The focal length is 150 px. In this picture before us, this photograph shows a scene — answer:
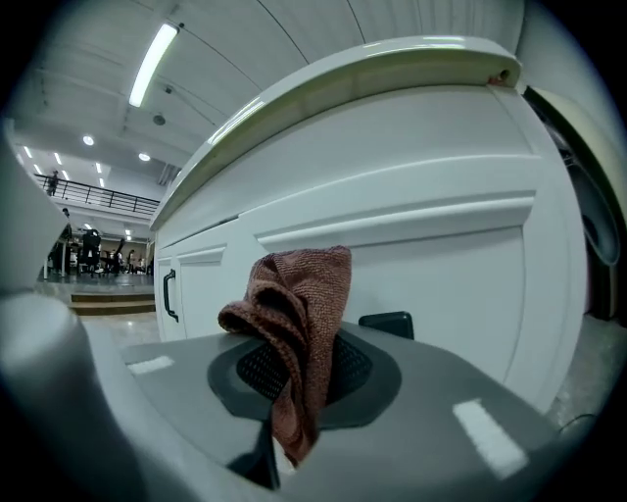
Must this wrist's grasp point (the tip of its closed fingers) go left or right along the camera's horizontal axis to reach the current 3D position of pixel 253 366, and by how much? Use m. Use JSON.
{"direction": "left", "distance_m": 0.023}

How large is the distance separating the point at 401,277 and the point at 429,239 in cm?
3.2

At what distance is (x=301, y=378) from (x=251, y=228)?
0.138 metres

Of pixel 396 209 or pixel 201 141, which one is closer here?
pixel 396 209

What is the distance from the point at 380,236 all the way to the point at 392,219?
0.014 metres

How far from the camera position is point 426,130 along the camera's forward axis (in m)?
0.082

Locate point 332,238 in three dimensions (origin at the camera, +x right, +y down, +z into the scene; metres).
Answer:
(0.015, -0.006, 0.109)

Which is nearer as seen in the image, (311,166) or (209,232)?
(311,166)

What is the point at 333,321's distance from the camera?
0.081m

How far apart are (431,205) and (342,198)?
0.060 m

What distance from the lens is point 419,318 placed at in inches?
3.19

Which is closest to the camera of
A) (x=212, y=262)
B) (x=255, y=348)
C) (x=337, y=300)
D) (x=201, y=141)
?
(x=255, y=348)

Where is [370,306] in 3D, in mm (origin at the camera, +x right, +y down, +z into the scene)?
(41, 43, 97)

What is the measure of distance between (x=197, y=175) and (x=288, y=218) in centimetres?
23.6

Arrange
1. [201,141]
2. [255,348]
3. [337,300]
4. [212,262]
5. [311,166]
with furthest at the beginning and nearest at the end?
1. [201,141]
2. [212,262]
3. [311,166]
4. [337,300]
5. [255,348]

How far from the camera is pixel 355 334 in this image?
0.247 ft

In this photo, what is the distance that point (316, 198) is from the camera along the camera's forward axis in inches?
4.45

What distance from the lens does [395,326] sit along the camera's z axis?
7.2 cm

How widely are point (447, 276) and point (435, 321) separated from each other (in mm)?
31

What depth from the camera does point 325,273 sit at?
83 millimetres

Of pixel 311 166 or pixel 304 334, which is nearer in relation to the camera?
pixel 304 334

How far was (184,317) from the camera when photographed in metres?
0.252

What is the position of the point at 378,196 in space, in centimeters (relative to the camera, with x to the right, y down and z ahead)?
(4.4, -3.4, 9.1)

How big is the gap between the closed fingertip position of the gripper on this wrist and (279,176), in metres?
0.136

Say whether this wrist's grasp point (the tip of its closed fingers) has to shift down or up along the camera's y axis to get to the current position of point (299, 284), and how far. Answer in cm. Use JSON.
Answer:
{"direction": "up", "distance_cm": 3.2}

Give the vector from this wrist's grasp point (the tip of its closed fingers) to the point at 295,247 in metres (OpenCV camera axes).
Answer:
(-0.008, -0.052, 0.019)

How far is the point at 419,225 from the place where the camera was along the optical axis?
82 mm
